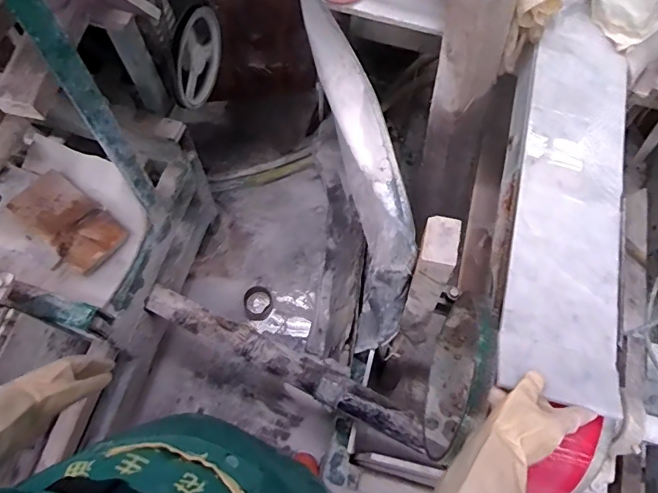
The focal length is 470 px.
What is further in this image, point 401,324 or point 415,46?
point 415,46

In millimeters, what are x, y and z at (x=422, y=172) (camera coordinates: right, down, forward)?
(211, -169, 1062)

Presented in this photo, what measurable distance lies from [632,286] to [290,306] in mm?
1039

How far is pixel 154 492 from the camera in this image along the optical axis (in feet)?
1.222

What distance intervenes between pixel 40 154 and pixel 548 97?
993 millimetres

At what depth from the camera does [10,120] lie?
2.618 feet

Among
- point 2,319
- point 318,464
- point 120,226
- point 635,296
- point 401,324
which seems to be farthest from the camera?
point 635,296

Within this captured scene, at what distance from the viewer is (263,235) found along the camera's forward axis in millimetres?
1420

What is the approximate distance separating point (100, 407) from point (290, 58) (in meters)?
1.104

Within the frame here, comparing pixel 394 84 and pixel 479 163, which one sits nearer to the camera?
pixel 479 163

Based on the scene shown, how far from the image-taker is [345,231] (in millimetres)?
1365

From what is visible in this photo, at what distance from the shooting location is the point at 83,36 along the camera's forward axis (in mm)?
786

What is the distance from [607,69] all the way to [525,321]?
0.461 m

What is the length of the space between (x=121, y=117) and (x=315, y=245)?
65.7 centimetres

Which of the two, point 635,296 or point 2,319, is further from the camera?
point 635,296

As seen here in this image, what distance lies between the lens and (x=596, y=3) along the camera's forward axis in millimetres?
788

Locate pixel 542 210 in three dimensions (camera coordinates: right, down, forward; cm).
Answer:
(30.1, -5.0, 65.9)

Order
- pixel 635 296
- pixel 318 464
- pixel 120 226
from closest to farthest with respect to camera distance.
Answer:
pixel 120 226
pixel 318 464
pixel 635 296

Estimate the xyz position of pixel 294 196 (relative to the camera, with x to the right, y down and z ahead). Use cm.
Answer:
(-10.7, -15.8, 146.4)

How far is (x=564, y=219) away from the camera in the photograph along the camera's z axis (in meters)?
0.647

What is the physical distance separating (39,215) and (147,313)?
11.77 inches

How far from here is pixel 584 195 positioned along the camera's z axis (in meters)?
0.662

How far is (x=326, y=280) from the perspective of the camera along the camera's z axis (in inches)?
54.77
